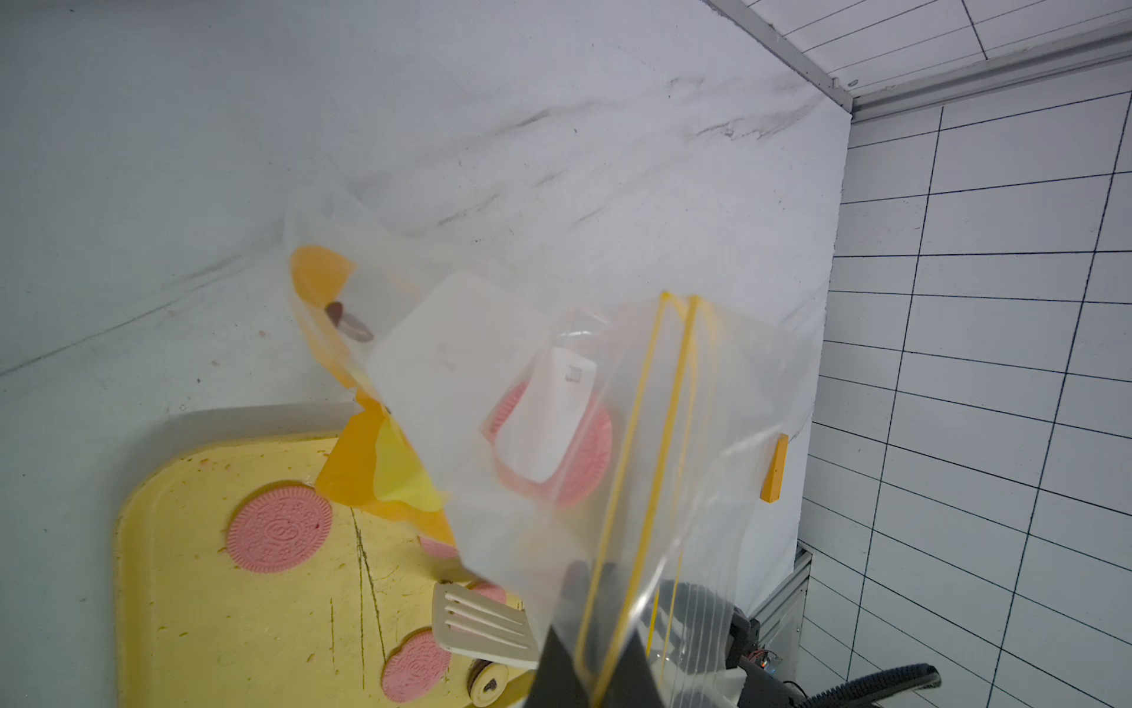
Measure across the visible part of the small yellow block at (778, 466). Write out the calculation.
Physical size ≈ 9.6 cm
Edges: (768, 502), (787, 435)
Size in the image = √((787 - 768)² + (502 - 435)²) = 70 px
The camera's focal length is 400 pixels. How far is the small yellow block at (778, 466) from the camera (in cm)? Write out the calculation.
Distance = focal length · physical size / size in the image = 400 · 9.6 / 70 = 54.9 cm
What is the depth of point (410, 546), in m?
0.255
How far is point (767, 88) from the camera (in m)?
0.437
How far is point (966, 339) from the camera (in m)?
0.548
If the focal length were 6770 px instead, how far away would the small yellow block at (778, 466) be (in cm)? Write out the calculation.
Distance = focal length · physical size / size in the image = 6770 · 9.6 / 70 = 928.5 cm
